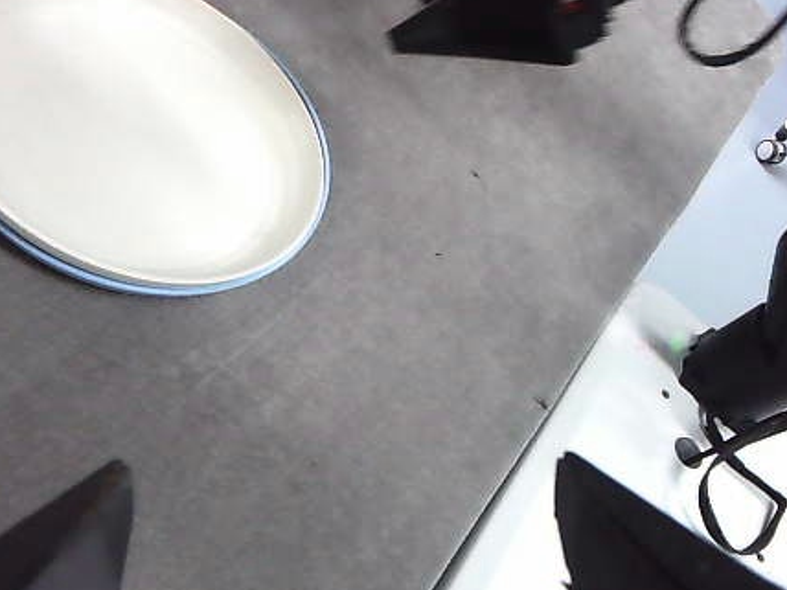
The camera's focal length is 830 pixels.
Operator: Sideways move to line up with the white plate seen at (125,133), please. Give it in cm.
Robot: About 12 cm left, I think.
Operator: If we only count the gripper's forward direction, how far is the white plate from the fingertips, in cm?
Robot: 34 cm forward.
